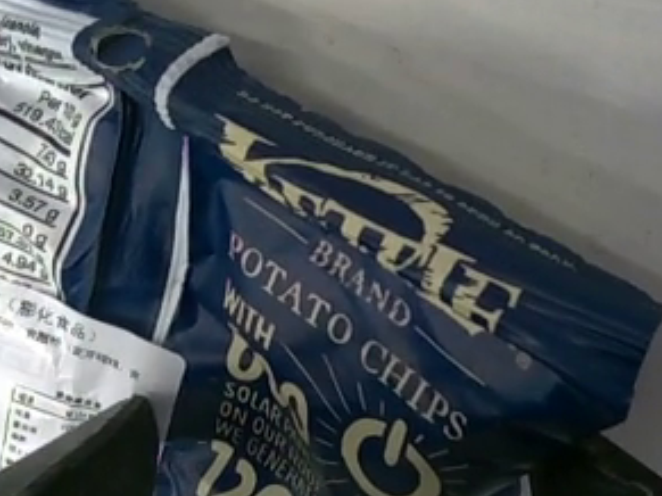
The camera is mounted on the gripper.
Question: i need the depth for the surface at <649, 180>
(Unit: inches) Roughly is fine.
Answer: It's 5 in away.

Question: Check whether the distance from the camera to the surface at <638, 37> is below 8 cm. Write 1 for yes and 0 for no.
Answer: 0

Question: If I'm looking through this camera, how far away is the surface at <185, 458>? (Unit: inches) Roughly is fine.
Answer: Roughly 6 in.

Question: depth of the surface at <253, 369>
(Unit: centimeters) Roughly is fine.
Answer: Somewhere near 13 cm.

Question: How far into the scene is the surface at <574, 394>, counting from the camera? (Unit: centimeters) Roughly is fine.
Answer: 10 cm from the camera.

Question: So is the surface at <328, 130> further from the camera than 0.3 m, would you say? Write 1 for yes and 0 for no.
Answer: 0

